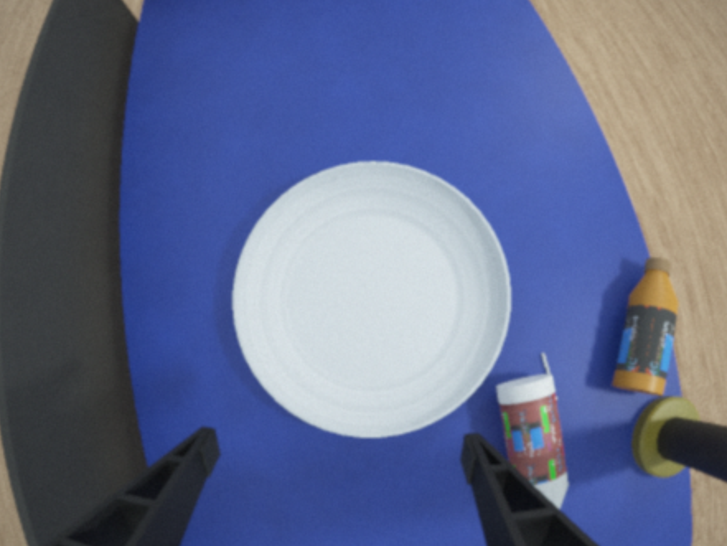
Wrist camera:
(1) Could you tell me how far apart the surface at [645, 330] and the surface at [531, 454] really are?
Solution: 160 mm.
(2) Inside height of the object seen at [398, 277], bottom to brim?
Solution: 30 mm.
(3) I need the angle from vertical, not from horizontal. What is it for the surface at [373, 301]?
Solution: 90 degrees.
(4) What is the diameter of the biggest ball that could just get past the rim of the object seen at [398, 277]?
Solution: 257 mm.
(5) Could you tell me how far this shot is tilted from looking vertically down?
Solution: 13 degrees.
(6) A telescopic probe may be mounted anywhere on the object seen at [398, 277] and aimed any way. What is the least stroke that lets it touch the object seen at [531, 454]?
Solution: 17 mm.
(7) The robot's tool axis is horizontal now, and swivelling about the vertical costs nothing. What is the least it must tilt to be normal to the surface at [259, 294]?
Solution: 62 degrees.
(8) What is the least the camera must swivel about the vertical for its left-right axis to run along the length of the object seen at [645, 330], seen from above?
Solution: 73 degrees.
